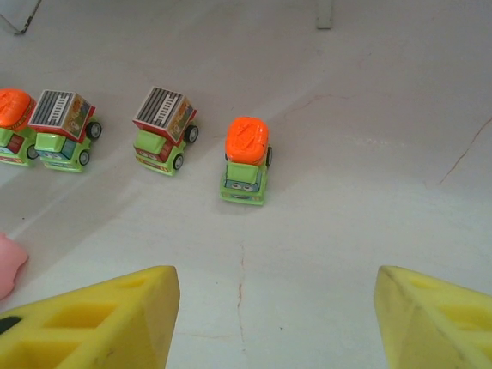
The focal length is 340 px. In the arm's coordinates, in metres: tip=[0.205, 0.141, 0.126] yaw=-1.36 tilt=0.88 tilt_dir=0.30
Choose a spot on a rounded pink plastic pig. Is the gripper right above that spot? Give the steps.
Rounded pink plastic pig: pixel (14, 257)
Spot straight below the gripper: (296, 297)
Error right in the image ~ -0.180 m
Error up in the image ~ 0.021 m
Image right, in the arm's axes = (cos(yaw), sin(yaw)) = (cos(-1.36), sin(-1.36)) = (0.209, -0.978)
Image up, in the arm's axes = (-sin(yaw), cos(yaw)) = (0.978, 0.209)
Move = error right * image right + error up * image up = -0.180 * (0.209, -0.978) + 0.021 * (0.978, 0.209) = (-0.017, 0.180) m
Target = tip + move = (0.205, 0.141) + (-0.017, 0.180) = (0.188, 0.321) m
Length of the move = sqrt((-0.017)**2 + 0.180**2) = 0.181 m
Lined up (within 0.02 m)? 0.181 >= 0.02, so no
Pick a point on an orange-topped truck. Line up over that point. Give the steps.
Orange-topped truck: pixel (249, 152)
Spot straight below the gripper: (296, 297)
Error right in the image ~ -0.025 m
Error up in the image ~ 0.080 m
Image right, in the arm's axes = (cos(yaw), sin(yaw)) = (cos(-1.36), sin(-1.36)) = (0.209, -0.978)
Image up, in the arm's axes = (-sin(yaw), cos(yaw)) = (0.978, 0.209)
Move = error right * image right + error up * image up = -0.025 * (0.209, -0.978) + 0.080 * (0.978, 0.209) = (0.073, 0.041) m
Target = tip + move = (0.205, 0.141) + (0.073, 0.041) = (0.278, 0.182) m
Length of the move = sqrt(0.073**2 + 0.041**2) = 0.084 m
Already lined up (within 0.02 m)? 0.084 >= 0.02, so no
